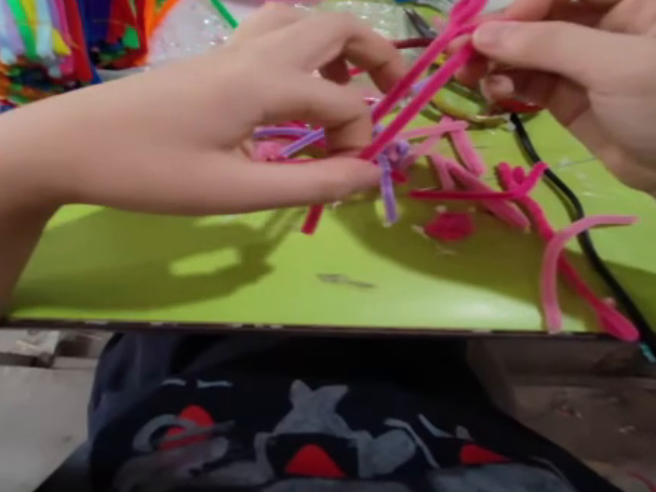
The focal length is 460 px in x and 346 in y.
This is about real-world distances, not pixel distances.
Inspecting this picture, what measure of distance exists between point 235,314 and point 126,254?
7.6 cm

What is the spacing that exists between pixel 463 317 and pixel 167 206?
167mm

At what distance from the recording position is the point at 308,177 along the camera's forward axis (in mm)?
148

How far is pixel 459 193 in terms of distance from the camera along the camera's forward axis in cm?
28.0

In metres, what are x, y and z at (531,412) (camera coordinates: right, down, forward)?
(0.407, 0.445, 1.030)

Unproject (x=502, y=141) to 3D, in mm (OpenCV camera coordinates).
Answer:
(112, -91, 308)

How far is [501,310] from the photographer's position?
0.805 ft

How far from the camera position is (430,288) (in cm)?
24.7

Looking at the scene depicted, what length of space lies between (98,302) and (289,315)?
10.1 cm

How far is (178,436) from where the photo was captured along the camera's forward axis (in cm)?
27.2

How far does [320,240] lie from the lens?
0.848ft

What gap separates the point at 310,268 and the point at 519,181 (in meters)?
0.14

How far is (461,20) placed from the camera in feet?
0.60

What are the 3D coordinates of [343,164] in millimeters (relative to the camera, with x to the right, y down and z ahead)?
(5, -36, 154)

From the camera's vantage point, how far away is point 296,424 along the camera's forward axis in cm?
28.4

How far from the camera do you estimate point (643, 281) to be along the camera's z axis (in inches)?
10.20
